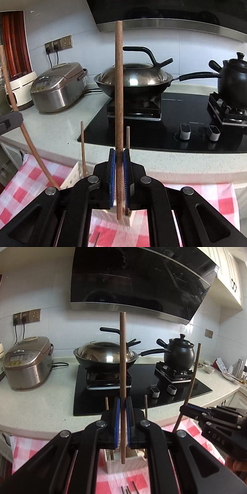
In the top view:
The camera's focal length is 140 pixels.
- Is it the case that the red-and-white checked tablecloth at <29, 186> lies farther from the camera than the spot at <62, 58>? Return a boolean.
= false
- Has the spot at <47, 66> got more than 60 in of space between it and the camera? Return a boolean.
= false
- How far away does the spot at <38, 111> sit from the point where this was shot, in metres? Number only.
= 0.697
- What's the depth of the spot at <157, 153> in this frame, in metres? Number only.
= 0.370
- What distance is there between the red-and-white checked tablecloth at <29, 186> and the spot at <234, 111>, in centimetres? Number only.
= 84.4
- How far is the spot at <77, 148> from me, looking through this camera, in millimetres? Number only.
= 416
